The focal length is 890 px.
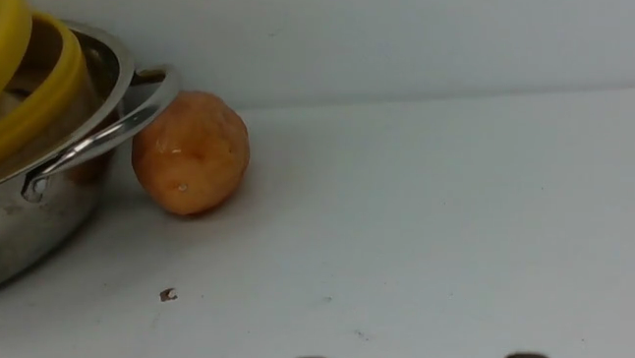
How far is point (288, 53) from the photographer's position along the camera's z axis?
60.0 centimetres

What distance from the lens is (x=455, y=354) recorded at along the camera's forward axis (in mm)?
371

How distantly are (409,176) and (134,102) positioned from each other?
0.156 metres

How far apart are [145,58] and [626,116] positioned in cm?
31.9

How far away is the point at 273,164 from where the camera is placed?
0.543 metres

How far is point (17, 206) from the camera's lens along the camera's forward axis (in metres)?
0.430

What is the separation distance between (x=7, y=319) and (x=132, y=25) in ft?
0.778

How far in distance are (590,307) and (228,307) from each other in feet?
0.547

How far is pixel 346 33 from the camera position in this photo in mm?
585

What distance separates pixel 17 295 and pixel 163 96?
0.123 metres

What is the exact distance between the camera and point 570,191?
1.534ft

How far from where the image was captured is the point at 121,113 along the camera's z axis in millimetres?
468

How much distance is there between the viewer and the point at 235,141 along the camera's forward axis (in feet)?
1.625

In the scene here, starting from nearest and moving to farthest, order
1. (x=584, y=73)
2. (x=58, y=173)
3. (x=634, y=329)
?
(x=634, y=329)
(x=58, y=173)
(x=584, y=73)

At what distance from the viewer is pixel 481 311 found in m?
0.393

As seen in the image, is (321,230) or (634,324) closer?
(634,324)

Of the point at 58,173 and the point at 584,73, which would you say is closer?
the point at 58,173

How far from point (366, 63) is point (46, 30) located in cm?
19.9

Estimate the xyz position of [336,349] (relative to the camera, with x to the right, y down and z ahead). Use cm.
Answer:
(0.8, 7.4, 38.6)

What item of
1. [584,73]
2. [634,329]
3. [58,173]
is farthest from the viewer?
[584,73]

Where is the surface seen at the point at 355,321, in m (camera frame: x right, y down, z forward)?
(0.017, 0.064, 0.401)

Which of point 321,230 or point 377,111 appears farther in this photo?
point 377,111

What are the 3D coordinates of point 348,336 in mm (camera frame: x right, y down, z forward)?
(14, 70, 392)
